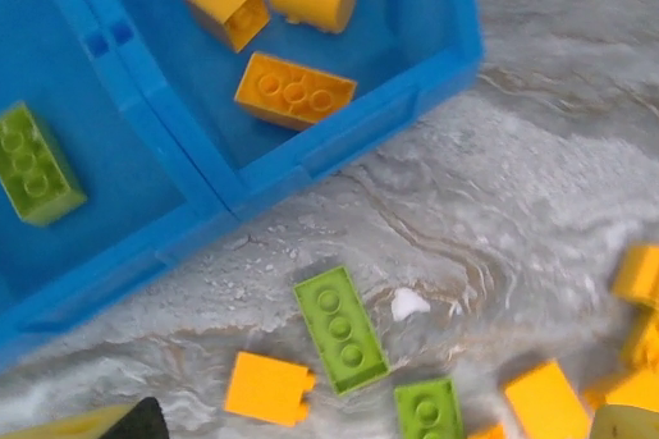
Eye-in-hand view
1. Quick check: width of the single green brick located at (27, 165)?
1.4 inches.
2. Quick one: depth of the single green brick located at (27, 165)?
11.3 inches.
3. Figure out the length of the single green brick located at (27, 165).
2.8 inches.
